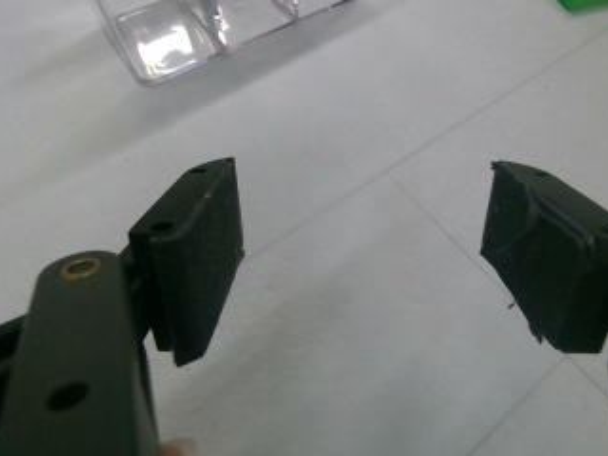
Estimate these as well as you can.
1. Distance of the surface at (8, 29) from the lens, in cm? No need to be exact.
22
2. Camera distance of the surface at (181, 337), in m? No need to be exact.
0.09
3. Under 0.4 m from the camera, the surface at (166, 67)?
yep
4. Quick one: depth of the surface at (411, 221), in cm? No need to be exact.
15
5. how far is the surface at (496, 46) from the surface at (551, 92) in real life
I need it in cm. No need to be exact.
4
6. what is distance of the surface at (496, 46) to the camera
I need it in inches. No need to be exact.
8
